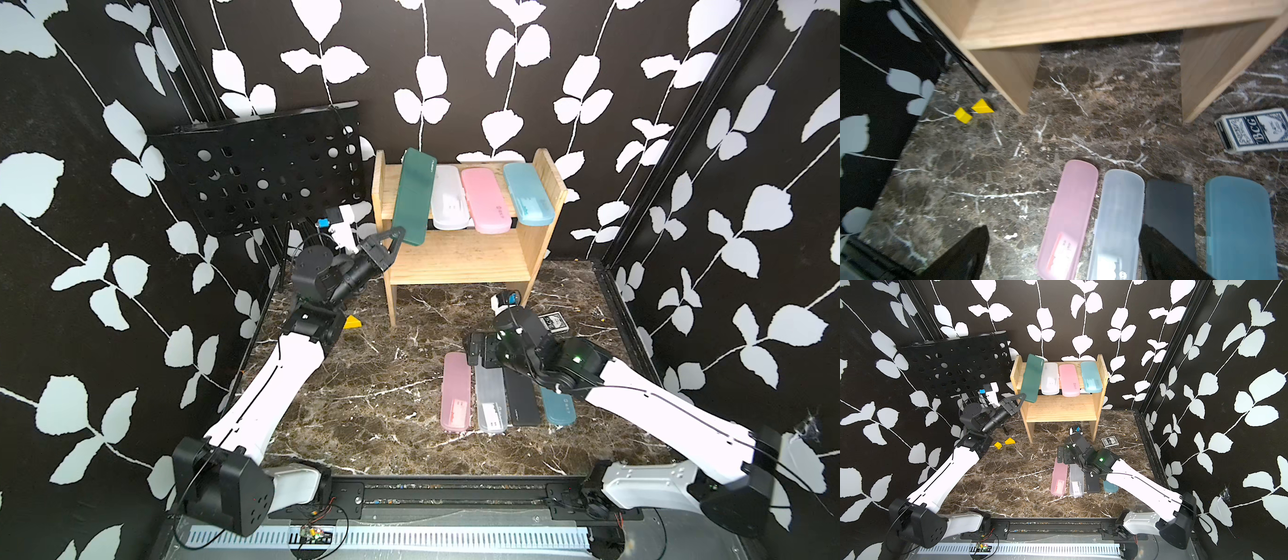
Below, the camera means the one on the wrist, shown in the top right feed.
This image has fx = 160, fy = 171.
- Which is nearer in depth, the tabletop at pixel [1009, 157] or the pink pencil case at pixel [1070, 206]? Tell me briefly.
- The pink pencil case.
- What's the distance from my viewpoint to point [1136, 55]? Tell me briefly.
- Estimated at 41 cm.
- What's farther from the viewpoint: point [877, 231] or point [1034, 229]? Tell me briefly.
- I'd go with point [877, 231].
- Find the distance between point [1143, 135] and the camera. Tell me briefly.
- About 34 cm from the camera.
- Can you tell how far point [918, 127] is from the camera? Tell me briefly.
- Around 54 cm.
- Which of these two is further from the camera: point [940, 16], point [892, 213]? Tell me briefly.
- Probably point [892, 213].
